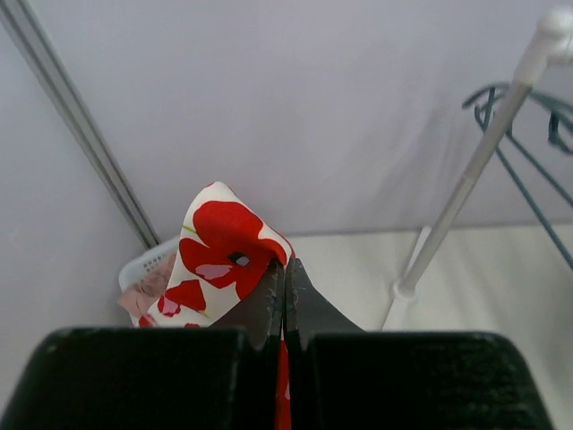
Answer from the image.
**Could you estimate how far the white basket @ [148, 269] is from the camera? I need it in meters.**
Somewhere near 0.724m.

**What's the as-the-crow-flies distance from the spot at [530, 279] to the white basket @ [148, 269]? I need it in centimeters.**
81.0cm

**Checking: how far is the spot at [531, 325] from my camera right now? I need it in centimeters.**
It's roughly 67.3cm from the lens.

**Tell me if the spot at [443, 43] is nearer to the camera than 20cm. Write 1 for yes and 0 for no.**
0

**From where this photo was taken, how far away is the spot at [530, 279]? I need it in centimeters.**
About 73.8cm.

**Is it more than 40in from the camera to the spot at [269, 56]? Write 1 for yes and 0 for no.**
0

